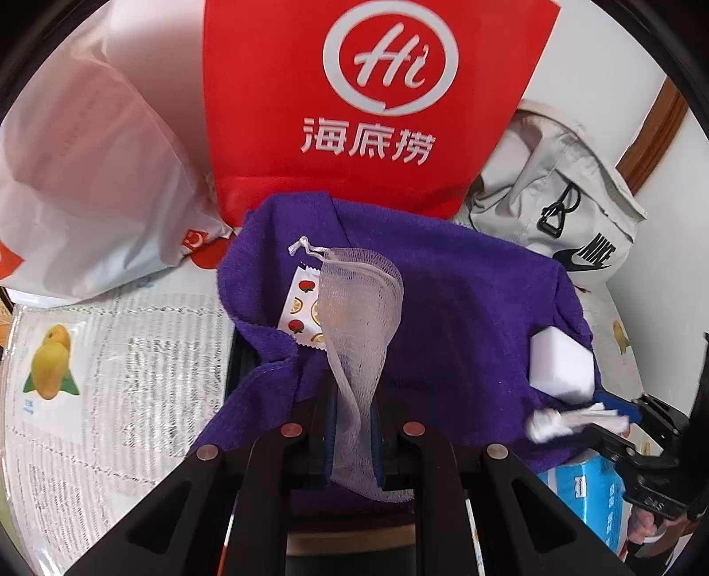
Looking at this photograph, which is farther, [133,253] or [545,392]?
[545,392]

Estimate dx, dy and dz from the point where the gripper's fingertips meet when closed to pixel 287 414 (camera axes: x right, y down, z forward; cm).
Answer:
(-3.6, 2.6, 1.4)

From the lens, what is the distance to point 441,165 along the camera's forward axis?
189 mm

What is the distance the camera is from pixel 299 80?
0.12 meters

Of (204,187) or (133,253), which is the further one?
(204,187)

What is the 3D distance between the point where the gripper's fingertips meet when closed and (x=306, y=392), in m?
0.04

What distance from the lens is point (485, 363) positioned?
0.20m

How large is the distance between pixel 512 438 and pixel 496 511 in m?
0.16

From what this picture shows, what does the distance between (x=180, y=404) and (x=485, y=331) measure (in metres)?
0.24

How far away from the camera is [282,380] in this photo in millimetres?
143

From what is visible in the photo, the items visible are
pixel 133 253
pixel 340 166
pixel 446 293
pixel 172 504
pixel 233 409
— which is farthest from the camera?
pixel 446 293

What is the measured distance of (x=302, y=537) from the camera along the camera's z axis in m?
0.08

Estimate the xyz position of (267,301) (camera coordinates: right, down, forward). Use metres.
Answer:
(-0.051, -0.004, 0.161)

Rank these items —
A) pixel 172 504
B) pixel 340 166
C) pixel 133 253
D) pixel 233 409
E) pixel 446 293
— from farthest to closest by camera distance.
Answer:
pixel 446 293 > pixel 340 166 > pixel 133 253 > pixel 233 409 > pixel 172 504

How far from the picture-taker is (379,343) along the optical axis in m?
0.11

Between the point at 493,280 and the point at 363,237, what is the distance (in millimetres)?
139

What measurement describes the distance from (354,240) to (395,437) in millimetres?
167

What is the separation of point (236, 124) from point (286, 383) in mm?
166

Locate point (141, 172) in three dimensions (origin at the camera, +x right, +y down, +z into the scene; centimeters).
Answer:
(-13.0, -8.4, 11.6)

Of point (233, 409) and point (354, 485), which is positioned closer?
point (354, 485)

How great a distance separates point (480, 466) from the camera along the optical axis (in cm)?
6.3

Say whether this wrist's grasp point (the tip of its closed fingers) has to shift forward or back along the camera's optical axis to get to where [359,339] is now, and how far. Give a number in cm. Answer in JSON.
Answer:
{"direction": "back", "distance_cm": 2.1}

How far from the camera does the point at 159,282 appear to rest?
0.17 m

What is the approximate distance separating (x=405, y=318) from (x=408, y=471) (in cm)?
14.2

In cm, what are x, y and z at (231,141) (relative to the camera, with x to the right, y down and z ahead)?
(-8.1, -11.3, 14.7)

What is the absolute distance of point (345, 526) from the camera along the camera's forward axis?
0.278ft

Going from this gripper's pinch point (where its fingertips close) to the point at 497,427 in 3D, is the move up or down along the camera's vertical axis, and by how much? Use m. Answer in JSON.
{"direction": "down", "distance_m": 0.057}
